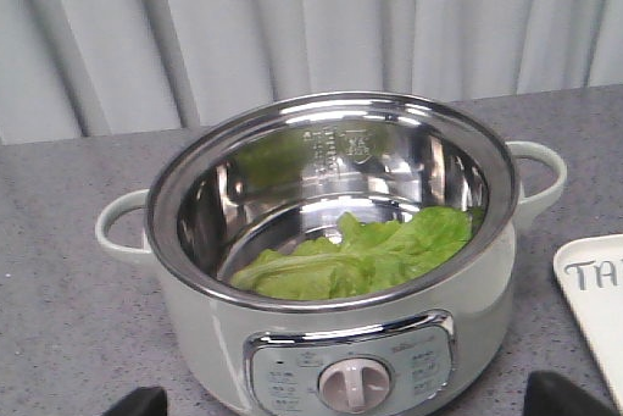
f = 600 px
- the single lettuce leaf near (367, 250) distance to camera: 16.7 in.
- the steel pot near (209, 329) - width: 9.9 in.
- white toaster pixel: No white toaster in view.
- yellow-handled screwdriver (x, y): No yellow-handled screwdriver in this image.
